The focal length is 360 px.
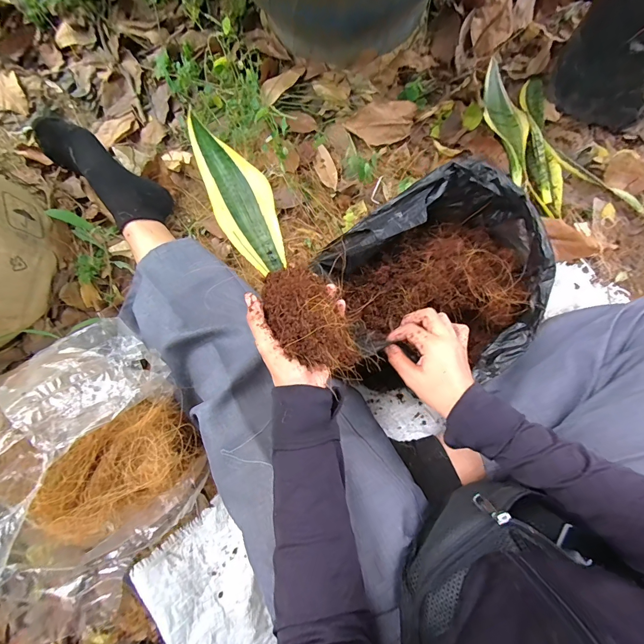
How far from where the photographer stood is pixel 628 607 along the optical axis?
20.9cm

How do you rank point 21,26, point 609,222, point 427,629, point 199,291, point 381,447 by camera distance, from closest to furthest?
point 427,629, point 381,447, point 199,291, point 609,222, point 21,26

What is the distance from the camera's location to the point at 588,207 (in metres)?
0.596

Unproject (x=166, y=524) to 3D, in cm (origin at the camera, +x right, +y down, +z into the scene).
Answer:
(-17.4, 22.5, 40.1)

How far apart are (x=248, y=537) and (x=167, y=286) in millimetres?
340

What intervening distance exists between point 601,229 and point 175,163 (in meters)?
0.735

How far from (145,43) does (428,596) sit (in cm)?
100.3

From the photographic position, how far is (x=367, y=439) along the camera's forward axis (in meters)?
0.442

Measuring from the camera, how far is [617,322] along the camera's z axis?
45.0 centimetres

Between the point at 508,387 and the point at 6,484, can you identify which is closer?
the point at 6,484

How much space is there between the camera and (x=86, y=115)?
0.710m

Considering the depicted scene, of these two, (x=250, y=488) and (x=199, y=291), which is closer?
(x=250, y=488)

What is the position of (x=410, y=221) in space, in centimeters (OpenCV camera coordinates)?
(11.8, -13.4, 48.0)

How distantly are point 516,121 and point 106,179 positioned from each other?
69.0 centimetres

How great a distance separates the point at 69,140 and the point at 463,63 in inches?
27.01

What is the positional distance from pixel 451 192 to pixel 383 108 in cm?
23.1

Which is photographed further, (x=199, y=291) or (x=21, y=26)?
(x=21, y=26)

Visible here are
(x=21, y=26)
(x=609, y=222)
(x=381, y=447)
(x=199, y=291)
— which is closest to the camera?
(x=381, y=447)

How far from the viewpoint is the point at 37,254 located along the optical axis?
553 mm

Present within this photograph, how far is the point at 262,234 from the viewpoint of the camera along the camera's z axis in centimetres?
40.2

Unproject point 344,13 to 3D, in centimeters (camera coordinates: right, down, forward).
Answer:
(3.4, -45.3, 52.9)

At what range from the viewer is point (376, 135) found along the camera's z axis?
640mm

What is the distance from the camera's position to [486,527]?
0.341m
